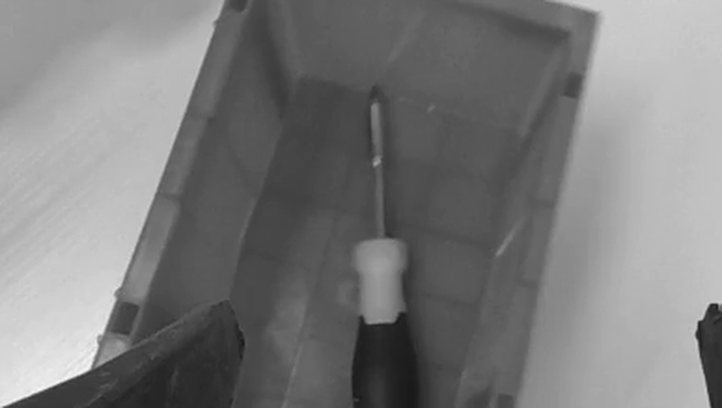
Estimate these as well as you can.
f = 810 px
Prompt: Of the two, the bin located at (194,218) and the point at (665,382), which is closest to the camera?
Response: The bin located at (194,218)

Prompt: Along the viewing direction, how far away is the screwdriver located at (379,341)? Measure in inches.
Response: 15.1 inches

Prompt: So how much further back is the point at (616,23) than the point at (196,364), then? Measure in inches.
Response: 12.9 inches

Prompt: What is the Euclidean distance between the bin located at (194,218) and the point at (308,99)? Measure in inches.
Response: 4.9 inches

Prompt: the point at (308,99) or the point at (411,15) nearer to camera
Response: The point at (411,15)

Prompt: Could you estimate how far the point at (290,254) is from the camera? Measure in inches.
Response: 16.5 inches

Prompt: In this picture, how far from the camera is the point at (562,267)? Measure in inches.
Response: 16.4 inches

